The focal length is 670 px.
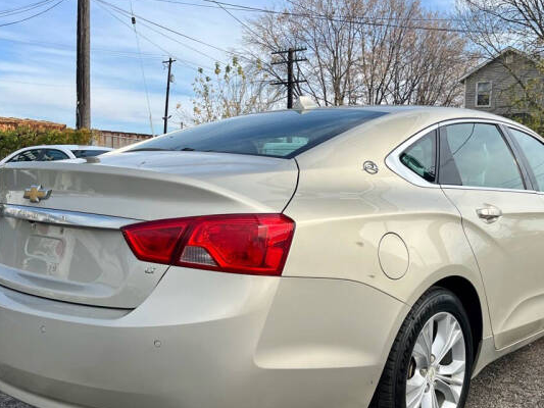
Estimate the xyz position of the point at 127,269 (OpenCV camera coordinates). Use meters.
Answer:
(-0.47, 0.21, 2.18)

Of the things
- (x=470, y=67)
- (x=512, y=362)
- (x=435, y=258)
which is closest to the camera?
(x=435, y=258)

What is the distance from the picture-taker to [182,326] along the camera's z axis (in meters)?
2.03

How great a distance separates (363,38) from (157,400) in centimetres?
3625

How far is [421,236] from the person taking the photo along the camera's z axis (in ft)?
8.43

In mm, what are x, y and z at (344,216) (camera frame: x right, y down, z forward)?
(252, 44, 2313)

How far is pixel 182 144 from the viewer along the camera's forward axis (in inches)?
125

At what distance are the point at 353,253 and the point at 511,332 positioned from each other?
1448 millimetres

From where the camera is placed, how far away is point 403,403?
2.47 m

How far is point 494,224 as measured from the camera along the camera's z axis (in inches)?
122

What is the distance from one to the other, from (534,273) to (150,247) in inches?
87.0

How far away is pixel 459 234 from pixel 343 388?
0.92m

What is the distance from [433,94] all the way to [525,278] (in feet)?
118

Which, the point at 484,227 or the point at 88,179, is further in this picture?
the point at 484,227

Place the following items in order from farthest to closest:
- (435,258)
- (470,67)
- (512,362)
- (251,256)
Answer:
(470,67) > (512,362) > (435,258) > (251,256)

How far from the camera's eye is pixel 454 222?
2810 millimetres

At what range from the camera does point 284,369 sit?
2137 millimetres

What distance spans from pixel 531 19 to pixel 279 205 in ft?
81.0

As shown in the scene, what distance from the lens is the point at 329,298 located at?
221cm

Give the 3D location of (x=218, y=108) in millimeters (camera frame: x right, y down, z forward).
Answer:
(-2504, -4522, 32215)

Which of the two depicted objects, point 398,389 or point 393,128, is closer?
point 398,389

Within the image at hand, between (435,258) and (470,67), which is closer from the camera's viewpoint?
(435,258)

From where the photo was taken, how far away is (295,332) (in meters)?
2.15
